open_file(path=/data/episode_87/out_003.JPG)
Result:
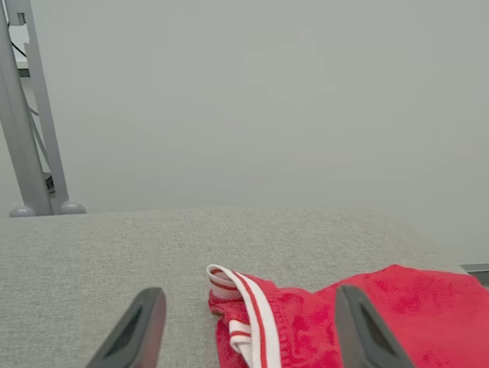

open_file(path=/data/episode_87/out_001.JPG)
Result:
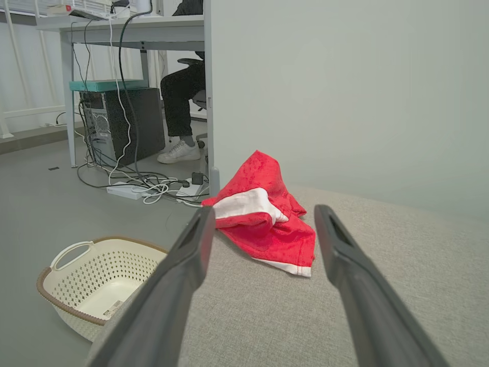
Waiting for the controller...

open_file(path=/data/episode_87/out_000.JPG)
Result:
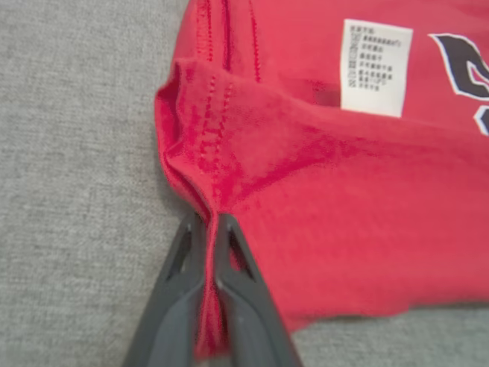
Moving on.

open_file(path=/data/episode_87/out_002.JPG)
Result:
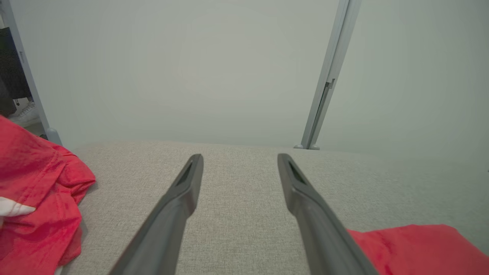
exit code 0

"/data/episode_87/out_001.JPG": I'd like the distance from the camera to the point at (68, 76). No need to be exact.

1.38 m

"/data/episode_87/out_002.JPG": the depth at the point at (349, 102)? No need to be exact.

0.70 m

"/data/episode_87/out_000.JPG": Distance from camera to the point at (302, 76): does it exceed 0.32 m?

no

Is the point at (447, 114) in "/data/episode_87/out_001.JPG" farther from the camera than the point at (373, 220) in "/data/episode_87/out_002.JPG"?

yes

